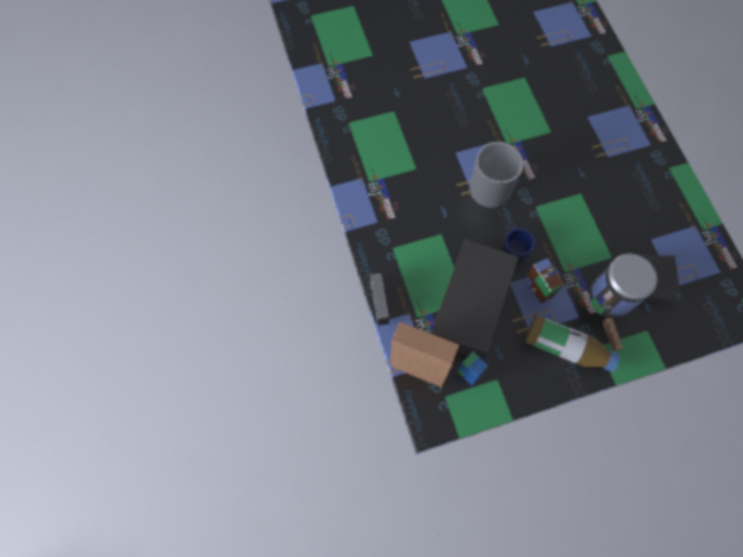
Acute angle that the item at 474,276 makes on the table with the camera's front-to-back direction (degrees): 23
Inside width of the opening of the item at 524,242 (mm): 44
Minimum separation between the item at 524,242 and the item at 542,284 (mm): 29
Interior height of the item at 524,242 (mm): 33
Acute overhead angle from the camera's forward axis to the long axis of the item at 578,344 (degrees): 64
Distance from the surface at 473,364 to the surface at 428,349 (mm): 117
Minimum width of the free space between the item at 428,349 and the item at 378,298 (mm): 44
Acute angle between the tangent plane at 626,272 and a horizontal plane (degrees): 0
